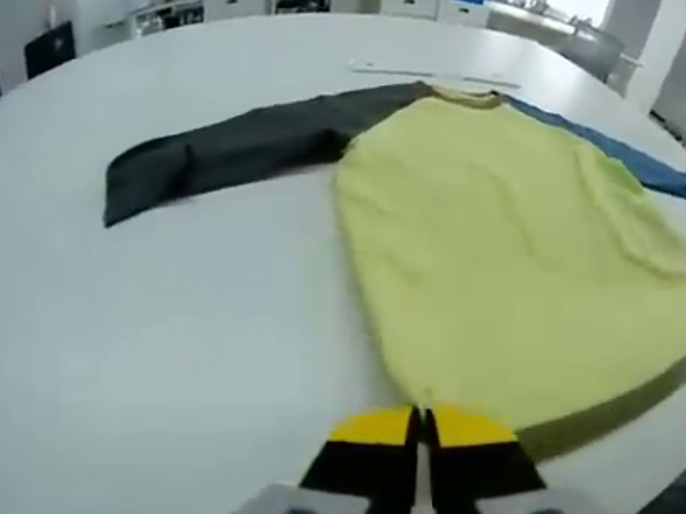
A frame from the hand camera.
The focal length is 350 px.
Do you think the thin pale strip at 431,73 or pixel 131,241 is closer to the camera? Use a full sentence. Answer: Between pixel 131,241 and the thin pale strip at 431,73, the nearer to the camera turns out to be pixel 131,241.
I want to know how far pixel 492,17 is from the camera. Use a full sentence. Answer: The camera sees pixel 492,17 at a depth of 212 cm.
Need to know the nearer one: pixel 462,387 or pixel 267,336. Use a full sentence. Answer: Of pixel 267,336 and pixel 462,387, the one nearer the lens is pixel 462,387.
